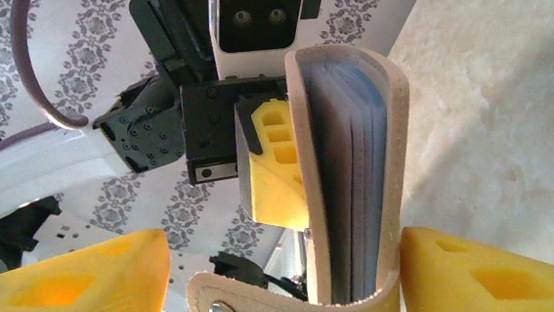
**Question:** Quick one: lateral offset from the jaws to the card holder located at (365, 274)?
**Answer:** right 19 millimeters

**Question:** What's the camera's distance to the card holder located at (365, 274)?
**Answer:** approx. 89 millimeters

